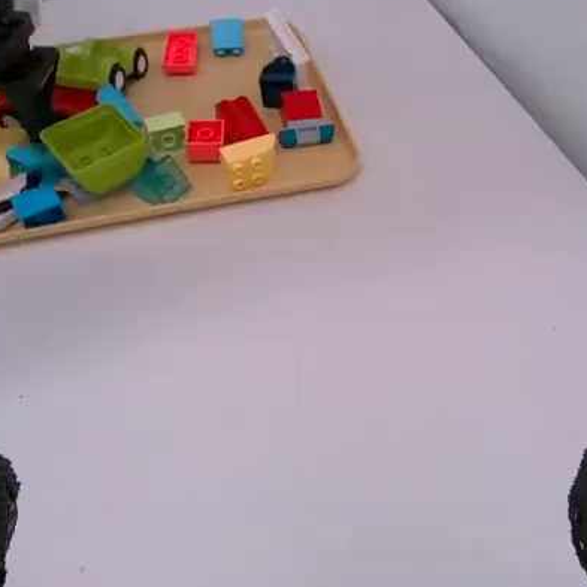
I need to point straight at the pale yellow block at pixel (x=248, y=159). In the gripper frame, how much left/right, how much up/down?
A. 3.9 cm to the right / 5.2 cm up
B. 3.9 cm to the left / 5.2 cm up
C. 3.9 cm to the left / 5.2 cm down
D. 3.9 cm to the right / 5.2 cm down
C

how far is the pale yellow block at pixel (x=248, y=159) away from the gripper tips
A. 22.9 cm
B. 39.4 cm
B

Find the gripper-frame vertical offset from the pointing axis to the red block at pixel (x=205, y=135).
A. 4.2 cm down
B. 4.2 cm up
A

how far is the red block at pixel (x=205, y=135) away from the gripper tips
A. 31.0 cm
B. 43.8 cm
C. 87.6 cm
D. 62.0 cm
B

